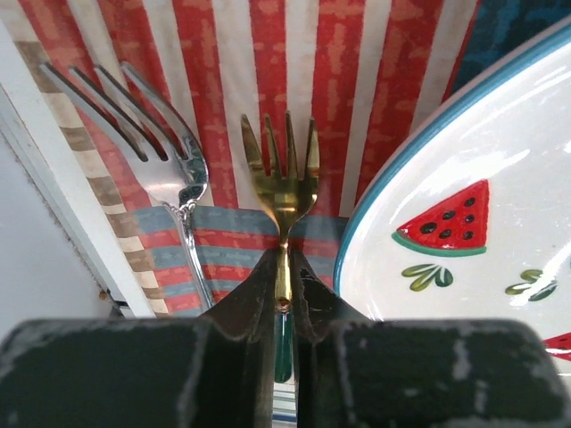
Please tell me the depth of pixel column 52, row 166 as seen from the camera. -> 5.3 inches
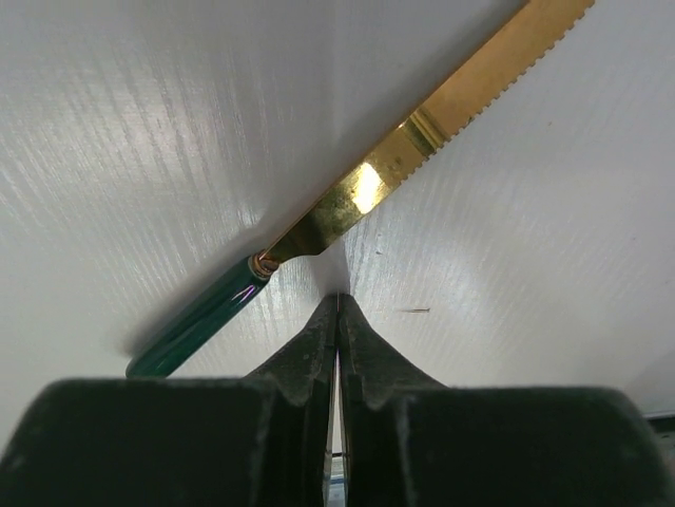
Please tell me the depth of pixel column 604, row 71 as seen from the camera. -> 3.7 inches
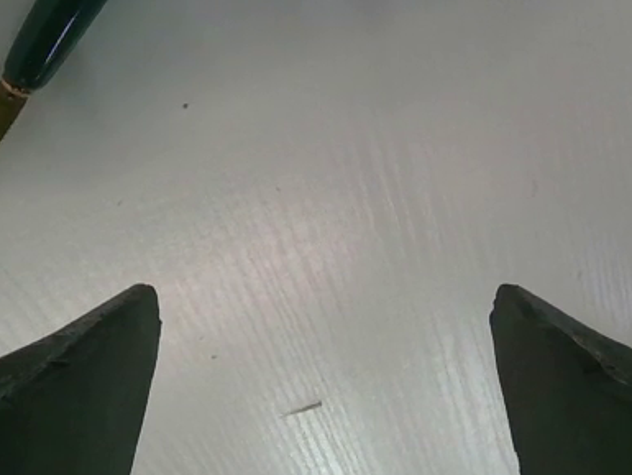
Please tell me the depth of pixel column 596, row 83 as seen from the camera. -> 7.7 inches
